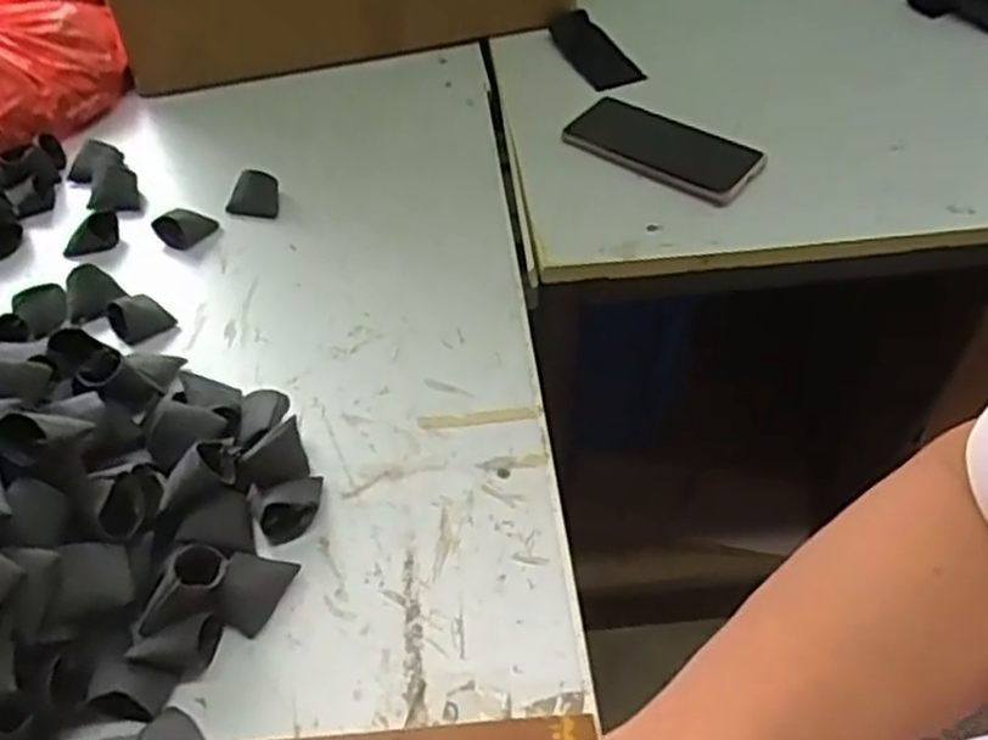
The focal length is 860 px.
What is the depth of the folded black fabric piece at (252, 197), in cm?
68.3
